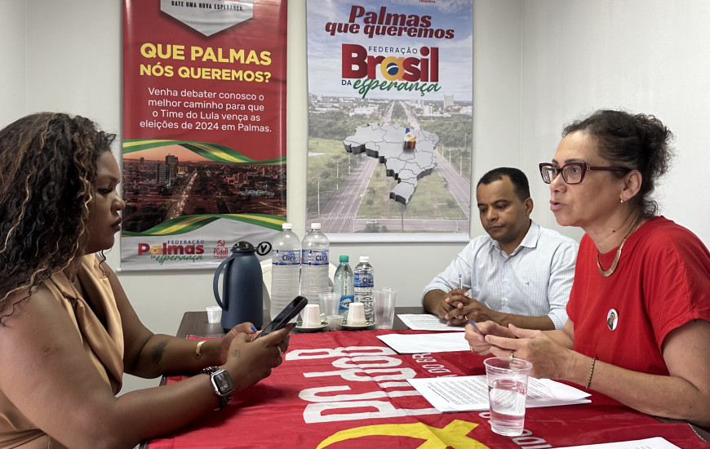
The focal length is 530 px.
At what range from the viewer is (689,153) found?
210 cm

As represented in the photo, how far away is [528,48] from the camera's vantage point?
3.46 m

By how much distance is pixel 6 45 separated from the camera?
8.93ft

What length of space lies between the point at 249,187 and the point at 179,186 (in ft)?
1.31

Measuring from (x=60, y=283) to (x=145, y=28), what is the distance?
239 cm

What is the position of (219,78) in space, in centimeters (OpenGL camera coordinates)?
(-80, 86, -317)

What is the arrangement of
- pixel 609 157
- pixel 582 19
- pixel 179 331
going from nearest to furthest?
pixel 609 157 < pixel 179 331 < pixel 582 19

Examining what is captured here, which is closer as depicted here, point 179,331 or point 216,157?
point 179,331

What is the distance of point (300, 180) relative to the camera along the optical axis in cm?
331

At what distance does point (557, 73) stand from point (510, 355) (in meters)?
2.34

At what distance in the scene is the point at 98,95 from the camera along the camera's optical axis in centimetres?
305

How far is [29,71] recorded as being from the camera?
2.97 meters

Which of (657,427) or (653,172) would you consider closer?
(657,427)

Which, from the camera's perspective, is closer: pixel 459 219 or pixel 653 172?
pixel 653 172

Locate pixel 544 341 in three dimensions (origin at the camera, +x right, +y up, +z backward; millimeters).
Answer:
(432, -267, -1216)

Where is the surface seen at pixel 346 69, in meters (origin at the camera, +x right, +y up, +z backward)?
(-0.05, 0.96, -3.31)

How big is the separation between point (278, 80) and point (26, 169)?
2366 mm

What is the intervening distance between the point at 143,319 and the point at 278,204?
104 cm

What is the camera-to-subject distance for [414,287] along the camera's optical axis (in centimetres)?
345

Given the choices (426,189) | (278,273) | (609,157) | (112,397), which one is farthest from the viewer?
(426,189)

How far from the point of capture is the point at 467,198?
349cm

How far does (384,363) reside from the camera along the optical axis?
1493 mm

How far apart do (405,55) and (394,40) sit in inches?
4.4
